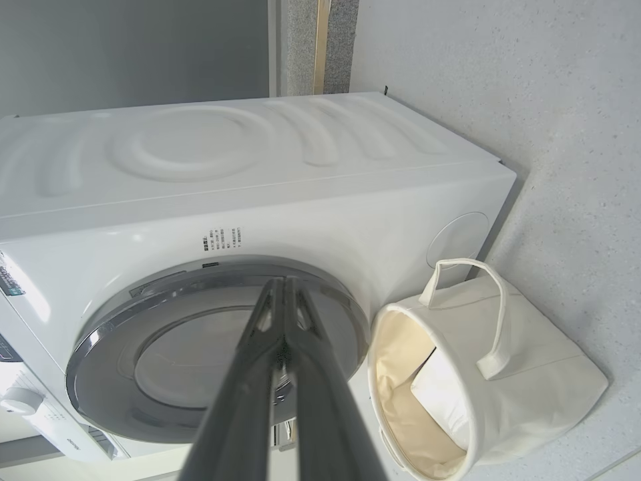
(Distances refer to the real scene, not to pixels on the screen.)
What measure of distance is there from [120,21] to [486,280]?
3.857 feet

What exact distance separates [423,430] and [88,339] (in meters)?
0.59

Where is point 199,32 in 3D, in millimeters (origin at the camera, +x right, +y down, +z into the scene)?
(-383, -665, 997)

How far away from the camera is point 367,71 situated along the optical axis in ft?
2.98

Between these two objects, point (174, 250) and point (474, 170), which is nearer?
point (174, 250)

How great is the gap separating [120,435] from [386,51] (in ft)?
3.29

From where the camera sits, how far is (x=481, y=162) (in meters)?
0.53

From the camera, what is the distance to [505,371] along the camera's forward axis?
1.392ft

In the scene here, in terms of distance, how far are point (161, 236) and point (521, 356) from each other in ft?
1.57

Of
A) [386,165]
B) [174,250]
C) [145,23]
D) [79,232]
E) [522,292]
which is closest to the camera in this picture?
[79,232]

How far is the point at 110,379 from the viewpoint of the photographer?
0.48 m

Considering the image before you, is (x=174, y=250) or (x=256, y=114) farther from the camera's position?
(x=256, y=114)

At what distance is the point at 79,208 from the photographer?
1.123ft

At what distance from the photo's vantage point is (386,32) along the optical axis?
81.1 cm

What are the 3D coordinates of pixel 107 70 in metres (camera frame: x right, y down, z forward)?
(-0.670, -0.539, 0.954)

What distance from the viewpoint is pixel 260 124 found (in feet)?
1.92

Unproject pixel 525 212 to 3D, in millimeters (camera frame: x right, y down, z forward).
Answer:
(319, -44, 542)

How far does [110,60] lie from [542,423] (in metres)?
1.33

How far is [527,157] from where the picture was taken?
20.84 inches

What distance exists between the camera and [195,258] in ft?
1.35

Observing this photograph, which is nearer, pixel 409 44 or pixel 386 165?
pixel 386 165

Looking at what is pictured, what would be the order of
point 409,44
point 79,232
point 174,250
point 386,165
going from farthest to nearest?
point 409,44, point 386,165, point 174,250, point 79,232

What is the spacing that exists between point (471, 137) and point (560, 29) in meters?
0.20
